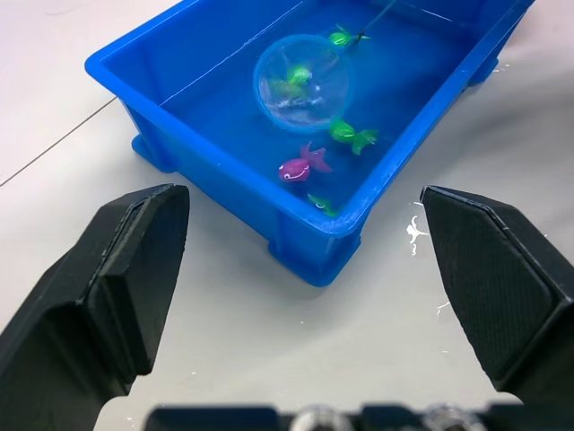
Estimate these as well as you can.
The pink fish located at <301, 166> further away than the point at <449, 281>? Yes or no? Yes
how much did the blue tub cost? there's no way to tell its cost from the photo.
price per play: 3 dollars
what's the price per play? it's 3 dollars per play.
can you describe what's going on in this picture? a blue plastic tub sits on a pale, shiny surface with some small green and pink fish-shaped toys in it, plus a round clear piece with a blue rim. two black gripper fingers reach in from the left and right edges. there are a few wet-looking spots on the surface around the tub.
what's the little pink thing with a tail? a toy fish
The pink fish located at <301, 166> is how far from the point at <358, 313>, in cm? 10.1 cm or so.
